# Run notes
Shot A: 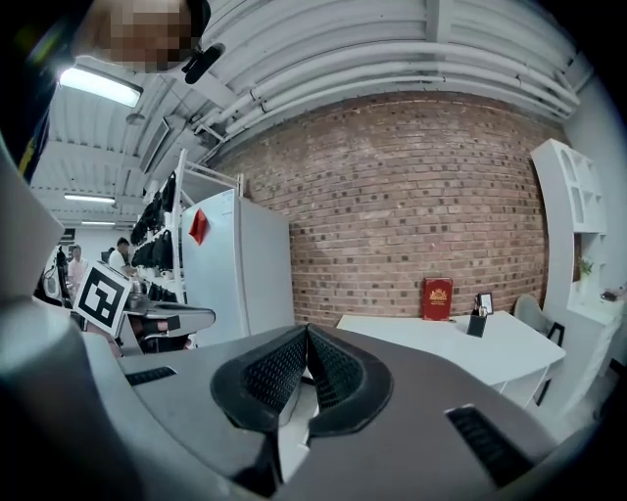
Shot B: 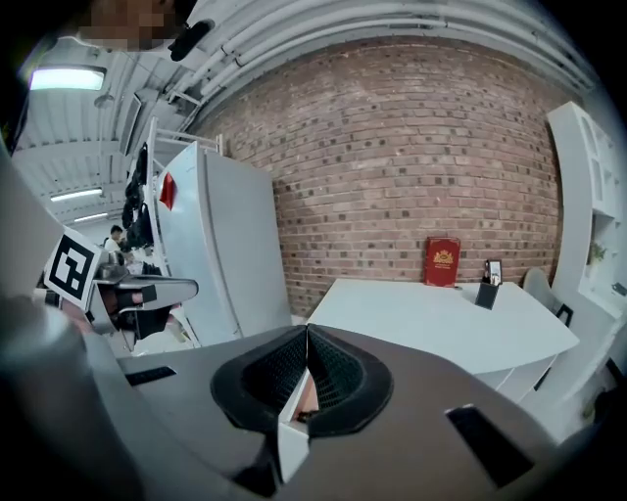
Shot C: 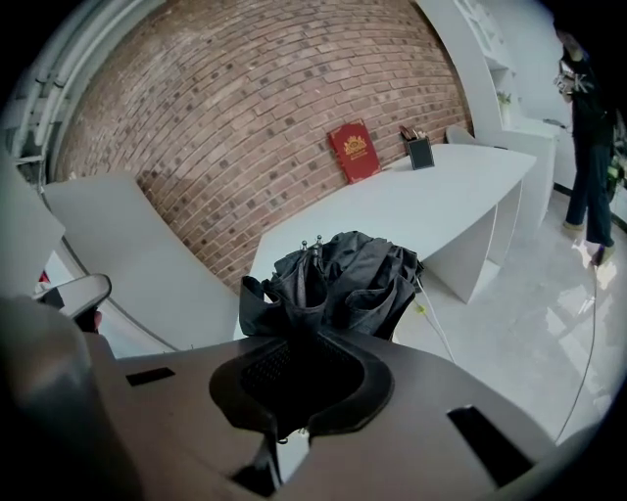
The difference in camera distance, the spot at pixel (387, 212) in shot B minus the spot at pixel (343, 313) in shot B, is 0.136 metres.
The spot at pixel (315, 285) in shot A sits 1.103 metres from the camera.
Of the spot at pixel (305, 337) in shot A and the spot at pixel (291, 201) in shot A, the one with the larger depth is the spot at pixel (291, 201) in shot A.
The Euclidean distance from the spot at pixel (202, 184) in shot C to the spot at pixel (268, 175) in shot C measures 0.341 metres.
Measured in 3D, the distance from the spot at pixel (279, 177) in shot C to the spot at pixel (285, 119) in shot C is 0.273 metres.
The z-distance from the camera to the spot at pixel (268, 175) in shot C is 0.641 metres.
